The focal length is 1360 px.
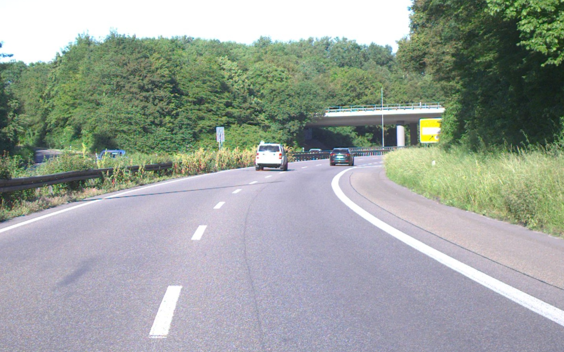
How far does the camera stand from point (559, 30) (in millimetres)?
37020

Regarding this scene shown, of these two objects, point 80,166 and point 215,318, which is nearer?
point 215,318

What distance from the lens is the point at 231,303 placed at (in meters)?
13.6

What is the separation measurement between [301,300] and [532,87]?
38.2 meters

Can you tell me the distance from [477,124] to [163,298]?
196 feet

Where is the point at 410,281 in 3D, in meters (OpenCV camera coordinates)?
(1.52, 1.24, 16.12)

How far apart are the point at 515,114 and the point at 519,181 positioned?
27966 millimetres

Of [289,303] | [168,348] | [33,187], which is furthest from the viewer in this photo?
[33,187]

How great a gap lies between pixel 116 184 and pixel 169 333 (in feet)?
113

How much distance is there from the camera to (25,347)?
1036cm

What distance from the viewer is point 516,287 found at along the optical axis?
1573cm

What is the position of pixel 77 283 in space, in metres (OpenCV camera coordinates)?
(-2.31, 1.20, 15.29)

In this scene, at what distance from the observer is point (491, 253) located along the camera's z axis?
20.8 m

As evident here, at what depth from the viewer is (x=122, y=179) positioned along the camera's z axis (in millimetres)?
49388

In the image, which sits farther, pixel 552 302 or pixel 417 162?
pixel 417 162

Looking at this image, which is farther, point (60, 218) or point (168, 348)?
point (60, 218)

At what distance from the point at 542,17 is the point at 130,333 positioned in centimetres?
2818

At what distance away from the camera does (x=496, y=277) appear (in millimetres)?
16936

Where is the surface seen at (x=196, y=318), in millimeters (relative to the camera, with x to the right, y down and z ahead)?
(-782, 1288, 12348)

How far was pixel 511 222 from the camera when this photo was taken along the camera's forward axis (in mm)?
29353

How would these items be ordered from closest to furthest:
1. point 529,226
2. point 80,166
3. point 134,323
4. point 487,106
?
point 134,323 → point 529,226 → point 80,166 → point 487,106

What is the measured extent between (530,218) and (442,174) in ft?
57.7

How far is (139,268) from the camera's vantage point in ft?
56.7
